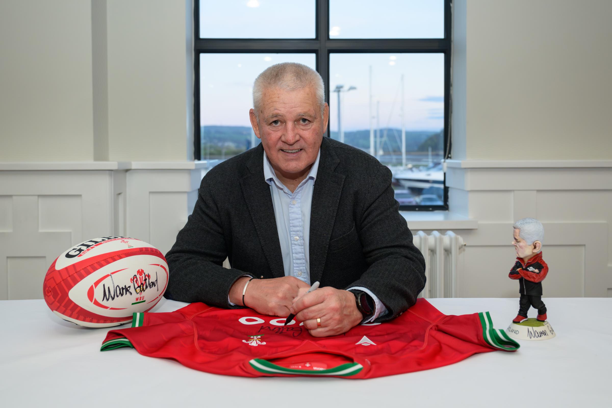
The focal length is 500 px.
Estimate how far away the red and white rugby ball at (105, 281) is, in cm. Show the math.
Endpoints: (43, 282), (168, 281)
Physical size ≈ 29.2 cm
Apparent size = √((168 - 43)² + (282 - 281)²) = 125 px
Depth = focal length × physical size / apparent size = 500 × 29.2 / 125 = 116.8 cm
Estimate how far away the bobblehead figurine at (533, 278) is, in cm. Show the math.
Endpoints: (530, 218), (530, 340)
Physical size ≈ 26.1 cm
Apparent size = 340 - 218 = 122 px
Depth = focal length × physical size / apparent size = 500 × 26.1 / 122 = 107.0 cm
